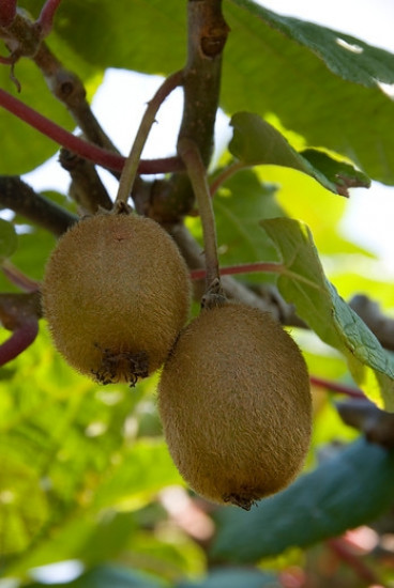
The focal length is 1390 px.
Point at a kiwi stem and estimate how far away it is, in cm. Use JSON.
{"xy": [203, 210], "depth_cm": 45.0}
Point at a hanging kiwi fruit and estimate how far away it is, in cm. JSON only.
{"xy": [235, 389], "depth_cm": 40.1}
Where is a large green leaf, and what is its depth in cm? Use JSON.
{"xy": [283, 154], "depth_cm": 45.9}
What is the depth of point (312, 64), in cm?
51.5
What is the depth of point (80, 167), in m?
0.49
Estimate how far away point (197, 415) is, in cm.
40.2
